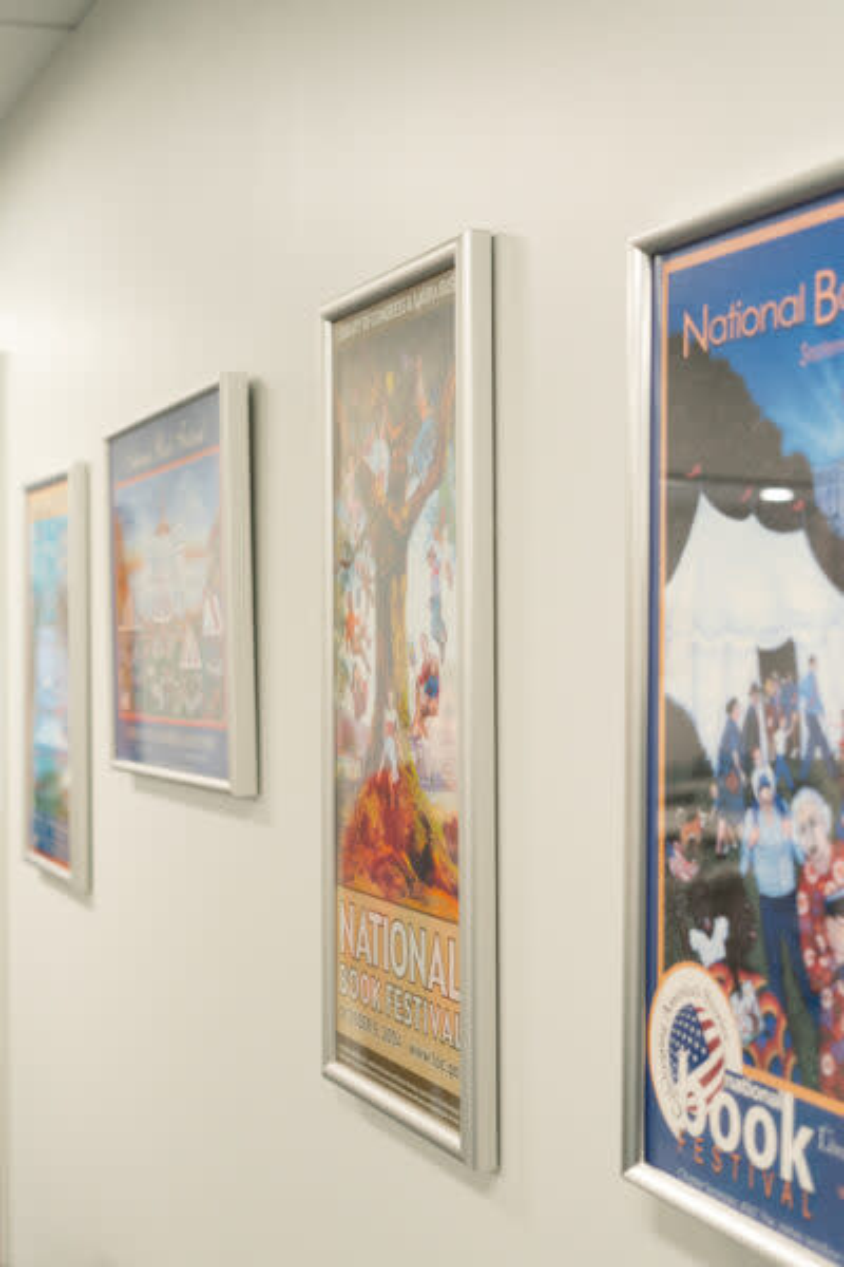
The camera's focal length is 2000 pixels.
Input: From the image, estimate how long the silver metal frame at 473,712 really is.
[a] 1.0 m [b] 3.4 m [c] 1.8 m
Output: [a]
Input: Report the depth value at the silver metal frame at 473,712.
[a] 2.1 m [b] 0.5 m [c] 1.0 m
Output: [a]
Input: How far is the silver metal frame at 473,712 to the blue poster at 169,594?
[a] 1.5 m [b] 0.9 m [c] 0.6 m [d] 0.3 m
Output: [b]
